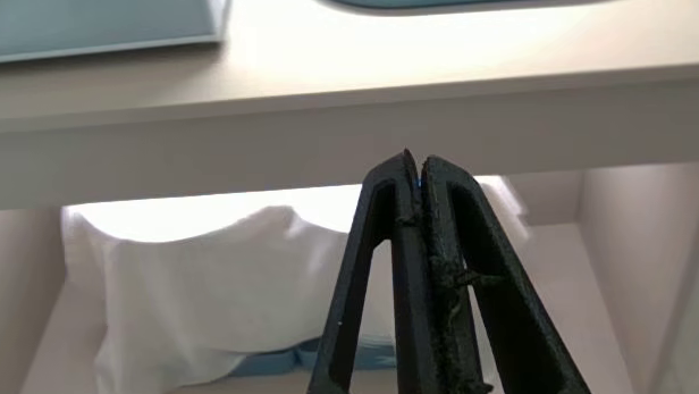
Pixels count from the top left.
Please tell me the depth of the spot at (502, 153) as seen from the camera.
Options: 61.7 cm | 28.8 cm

61.7 cm

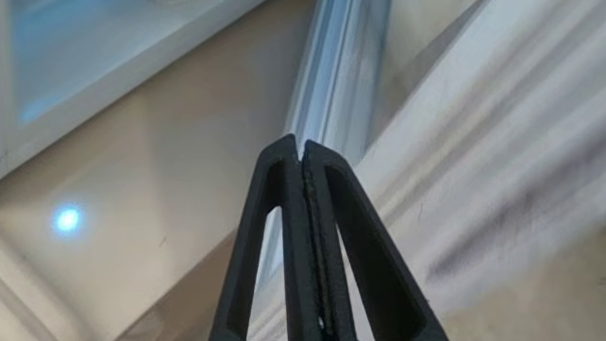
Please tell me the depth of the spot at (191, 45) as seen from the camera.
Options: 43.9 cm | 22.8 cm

43.9 cm

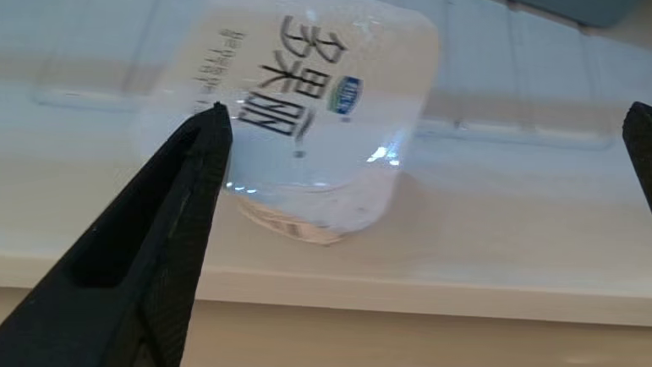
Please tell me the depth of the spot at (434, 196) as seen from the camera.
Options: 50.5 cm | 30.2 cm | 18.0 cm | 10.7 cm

18.0 cm

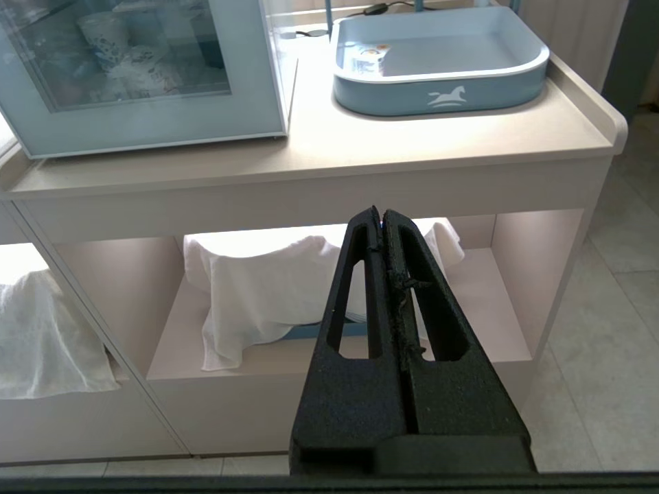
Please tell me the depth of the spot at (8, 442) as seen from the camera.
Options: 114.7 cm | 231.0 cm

114.7 cm

